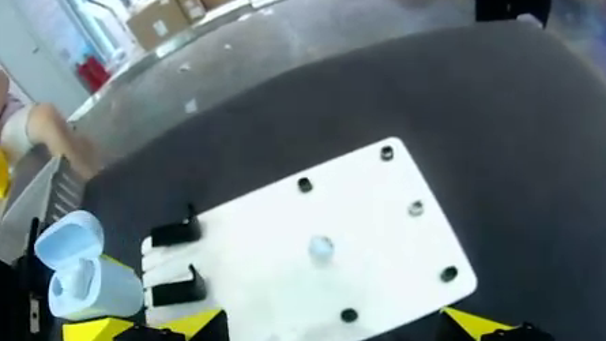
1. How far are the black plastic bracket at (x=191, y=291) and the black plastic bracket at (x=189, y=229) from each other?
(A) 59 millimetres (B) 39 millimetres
(A) 59 millimetres
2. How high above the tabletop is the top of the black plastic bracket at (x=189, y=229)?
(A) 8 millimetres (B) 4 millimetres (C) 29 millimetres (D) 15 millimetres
(C) 29 millimetres
